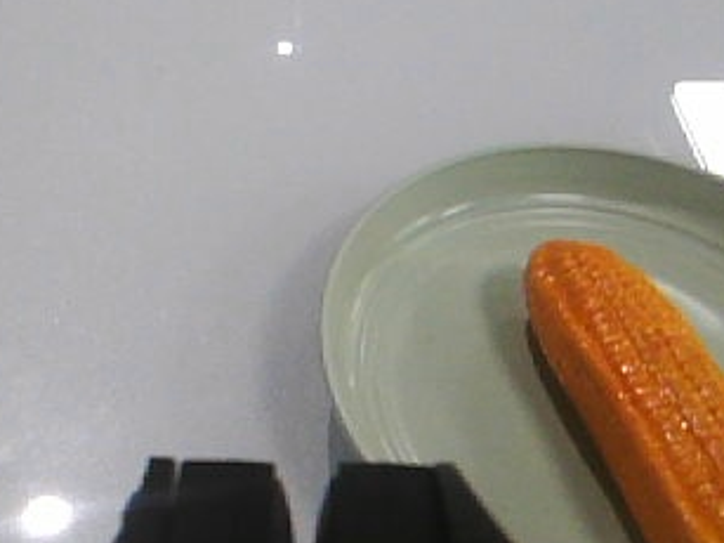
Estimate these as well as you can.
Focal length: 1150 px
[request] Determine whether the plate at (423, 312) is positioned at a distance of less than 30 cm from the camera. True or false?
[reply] false
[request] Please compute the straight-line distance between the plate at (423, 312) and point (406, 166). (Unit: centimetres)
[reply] 8.6
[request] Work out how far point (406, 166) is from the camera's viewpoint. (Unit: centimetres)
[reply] 45.7
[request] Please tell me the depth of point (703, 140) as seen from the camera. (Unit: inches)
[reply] 19.3
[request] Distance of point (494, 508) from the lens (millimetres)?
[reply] 344
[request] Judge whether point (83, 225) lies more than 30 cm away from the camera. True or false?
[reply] true
